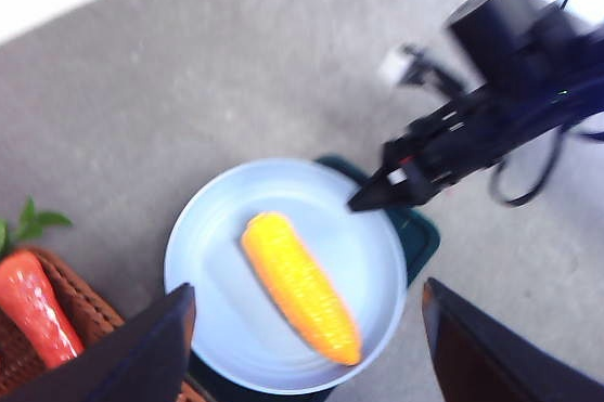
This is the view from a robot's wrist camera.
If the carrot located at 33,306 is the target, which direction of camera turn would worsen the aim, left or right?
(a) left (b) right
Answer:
b
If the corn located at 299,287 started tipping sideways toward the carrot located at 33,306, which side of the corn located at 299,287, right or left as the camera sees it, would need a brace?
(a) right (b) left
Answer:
b
